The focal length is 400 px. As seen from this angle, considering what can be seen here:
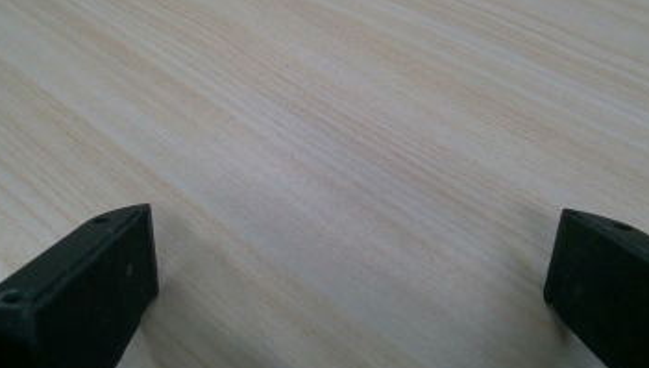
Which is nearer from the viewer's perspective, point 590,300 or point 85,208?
point 590,300

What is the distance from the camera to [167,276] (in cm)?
9.7

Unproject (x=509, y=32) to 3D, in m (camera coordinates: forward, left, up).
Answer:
(0.139, -0.063, 0.051)

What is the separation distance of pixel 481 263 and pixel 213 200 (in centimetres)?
7.1

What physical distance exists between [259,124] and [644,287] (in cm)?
9.4

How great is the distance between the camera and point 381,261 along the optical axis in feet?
0.33

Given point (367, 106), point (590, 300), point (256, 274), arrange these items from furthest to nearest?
point (367, 106)
point (256, 274)
point (590, 300)

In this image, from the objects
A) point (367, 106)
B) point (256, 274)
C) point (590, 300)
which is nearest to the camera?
point (590, 300)

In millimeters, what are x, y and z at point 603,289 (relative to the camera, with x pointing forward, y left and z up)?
(71, -48, -18)

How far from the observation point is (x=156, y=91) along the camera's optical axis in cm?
12.3

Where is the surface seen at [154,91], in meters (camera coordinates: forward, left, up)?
(0.123, 0.053, 0.029)

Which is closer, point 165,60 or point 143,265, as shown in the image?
point 143,265

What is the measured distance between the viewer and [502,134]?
0.12 metres

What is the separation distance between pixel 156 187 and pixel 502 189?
0.308 feet

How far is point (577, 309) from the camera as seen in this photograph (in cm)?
7.7

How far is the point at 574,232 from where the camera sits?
0.08 m

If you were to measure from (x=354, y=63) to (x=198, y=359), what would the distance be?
9.6cm

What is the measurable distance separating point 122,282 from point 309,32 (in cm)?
10.1

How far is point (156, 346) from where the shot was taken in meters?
0.09

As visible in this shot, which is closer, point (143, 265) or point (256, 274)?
point (143, 265)

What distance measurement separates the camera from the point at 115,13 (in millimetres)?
138

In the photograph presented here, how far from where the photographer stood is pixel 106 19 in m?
0.14

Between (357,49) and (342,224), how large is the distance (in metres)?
0.06
